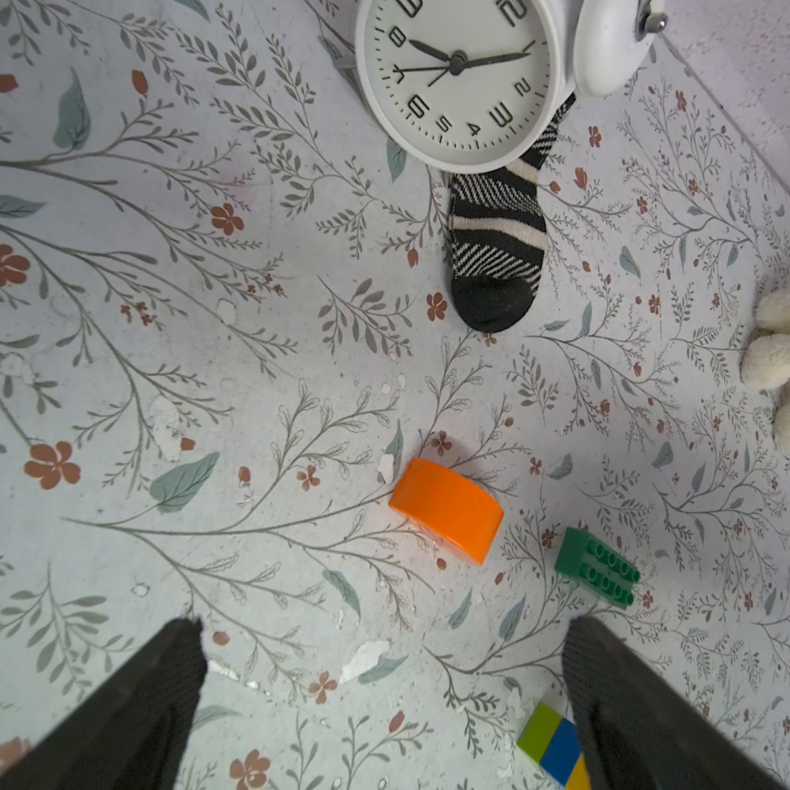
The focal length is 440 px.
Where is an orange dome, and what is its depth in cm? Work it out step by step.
Position in the image: (447, 509)
Opposite edges: (399, 482), (496, 536)
Apparent size = sqrt((496 - 399)^2 + (536 - 482)^2) = 111 px
True size: about 6.0 cm
Distance from the camera = focal length * true size / apparent size = 440 * 6.0 / 111 = 23.8 cm
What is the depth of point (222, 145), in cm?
21.4
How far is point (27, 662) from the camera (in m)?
0.17
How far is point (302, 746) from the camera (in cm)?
22.6
